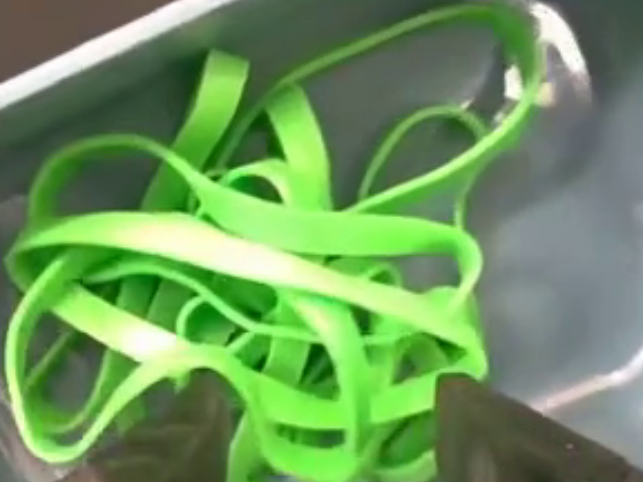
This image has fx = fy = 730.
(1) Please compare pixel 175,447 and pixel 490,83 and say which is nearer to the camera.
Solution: pixel 175,447
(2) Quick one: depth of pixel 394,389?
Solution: 12.7 cm
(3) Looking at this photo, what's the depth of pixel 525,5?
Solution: 13.1 cm
